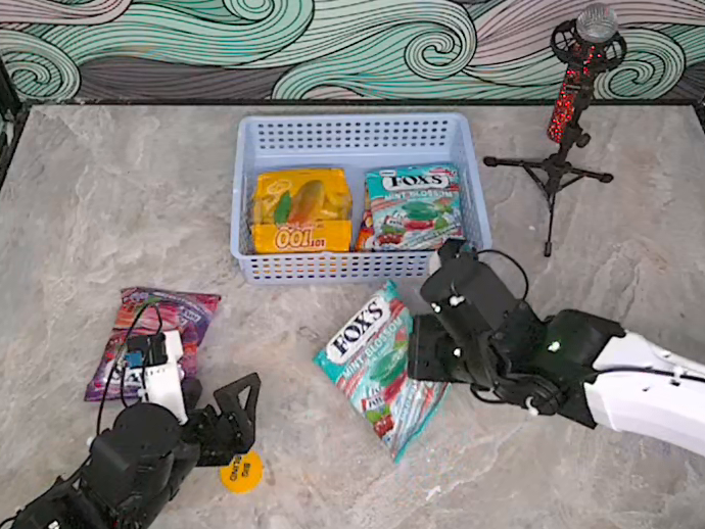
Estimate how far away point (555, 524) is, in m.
0.822
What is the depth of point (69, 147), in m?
1.180
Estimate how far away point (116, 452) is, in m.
0.605
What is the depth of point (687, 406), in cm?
51.2
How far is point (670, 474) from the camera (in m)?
0.852
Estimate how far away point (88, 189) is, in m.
1.124
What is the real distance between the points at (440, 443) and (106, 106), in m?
0.758
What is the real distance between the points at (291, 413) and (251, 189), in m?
0.318
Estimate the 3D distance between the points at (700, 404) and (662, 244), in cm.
60.0
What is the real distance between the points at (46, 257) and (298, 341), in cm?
38.1
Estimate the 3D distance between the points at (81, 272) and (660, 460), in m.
0.771
